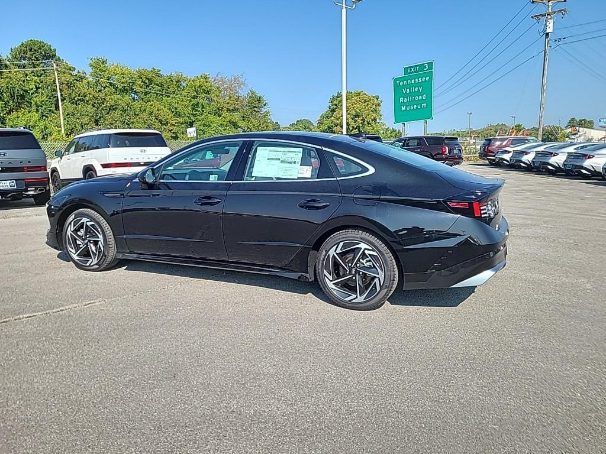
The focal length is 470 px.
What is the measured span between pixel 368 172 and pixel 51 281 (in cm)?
347

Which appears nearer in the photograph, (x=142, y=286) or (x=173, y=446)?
(x=173, y=446)

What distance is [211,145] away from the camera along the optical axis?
4.75 m

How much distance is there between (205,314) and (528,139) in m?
28.9

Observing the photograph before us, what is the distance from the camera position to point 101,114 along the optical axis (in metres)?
40.4

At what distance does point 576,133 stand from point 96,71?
62.2 meters

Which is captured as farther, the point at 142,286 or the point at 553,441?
the point at 142,286

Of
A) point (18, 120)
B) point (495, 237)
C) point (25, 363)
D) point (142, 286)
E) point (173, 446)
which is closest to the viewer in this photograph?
point (173, 446)

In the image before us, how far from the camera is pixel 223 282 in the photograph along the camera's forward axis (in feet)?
16.0

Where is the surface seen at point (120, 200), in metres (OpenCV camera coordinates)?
(-1.94, -0.29, 4.99)

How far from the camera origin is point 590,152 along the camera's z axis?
1720 cm

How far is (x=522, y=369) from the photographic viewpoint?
3.04 metres

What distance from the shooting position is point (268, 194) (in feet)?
14.1

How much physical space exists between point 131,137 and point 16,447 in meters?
10.1

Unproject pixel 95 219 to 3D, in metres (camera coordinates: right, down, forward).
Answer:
(-2.25, -0.08, 5.10)

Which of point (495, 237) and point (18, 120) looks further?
point (18, 120)

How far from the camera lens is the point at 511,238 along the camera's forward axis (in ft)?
22.8

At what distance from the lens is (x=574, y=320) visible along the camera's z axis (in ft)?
12.5

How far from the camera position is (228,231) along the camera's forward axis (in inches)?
175

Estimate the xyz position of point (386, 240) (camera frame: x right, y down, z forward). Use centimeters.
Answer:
(69, 12, 390)

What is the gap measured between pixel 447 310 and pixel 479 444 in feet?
6.04

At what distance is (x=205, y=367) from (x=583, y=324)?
2930mm

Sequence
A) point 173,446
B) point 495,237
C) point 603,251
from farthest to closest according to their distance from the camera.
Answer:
point 603,251 > point 495,237 > point 173,446
